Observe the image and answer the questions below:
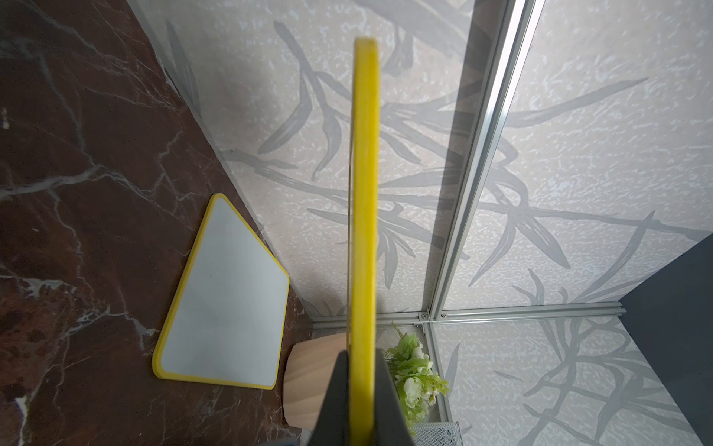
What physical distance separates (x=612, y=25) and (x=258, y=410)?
0.697m

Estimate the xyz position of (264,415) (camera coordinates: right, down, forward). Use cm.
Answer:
(-15.9, 31.9, 43.9)

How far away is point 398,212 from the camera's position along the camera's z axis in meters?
0.499

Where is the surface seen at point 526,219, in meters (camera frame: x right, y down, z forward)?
(0.353, -0.004, 0.514)

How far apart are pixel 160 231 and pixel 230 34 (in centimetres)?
22.2

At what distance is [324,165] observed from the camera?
42.0cm

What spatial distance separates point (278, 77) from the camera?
0.324 meters

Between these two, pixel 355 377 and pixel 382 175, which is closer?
pixel 355 377

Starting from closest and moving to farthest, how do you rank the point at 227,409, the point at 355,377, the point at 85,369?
the point at 355,377, the point at 85,369, the point at 227,409

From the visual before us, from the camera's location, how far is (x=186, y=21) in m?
0.280

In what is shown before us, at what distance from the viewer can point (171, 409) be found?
250mm

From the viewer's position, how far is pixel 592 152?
0.404 metres

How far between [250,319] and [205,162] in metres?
0.237

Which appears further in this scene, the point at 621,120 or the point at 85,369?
the point at 621,120

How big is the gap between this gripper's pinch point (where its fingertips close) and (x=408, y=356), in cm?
59.3

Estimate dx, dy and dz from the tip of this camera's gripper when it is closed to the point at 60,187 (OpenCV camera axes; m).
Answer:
(-0.206, -0.073, 0.079)

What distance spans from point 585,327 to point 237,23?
3.505 feet

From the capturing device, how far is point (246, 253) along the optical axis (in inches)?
15.92

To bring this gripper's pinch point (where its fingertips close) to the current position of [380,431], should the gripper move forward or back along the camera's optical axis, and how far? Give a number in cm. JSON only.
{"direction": "back", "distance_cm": 3.6}

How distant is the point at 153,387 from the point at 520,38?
49.0 cm

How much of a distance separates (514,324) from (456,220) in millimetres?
535

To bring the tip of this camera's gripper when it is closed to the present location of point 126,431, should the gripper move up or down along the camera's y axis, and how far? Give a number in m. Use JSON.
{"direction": "down", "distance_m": 0.112}

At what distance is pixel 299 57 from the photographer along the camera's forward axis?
1.010 feet

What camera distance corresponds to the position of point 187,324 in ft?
0.900

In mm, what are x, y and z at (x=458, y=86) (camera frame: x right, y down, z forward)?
(137, -168, 332)

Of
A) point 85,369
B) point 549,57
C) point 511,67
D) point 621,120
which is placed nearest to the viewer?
point 85,369

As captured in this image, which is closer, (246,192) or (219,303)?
(219,303)
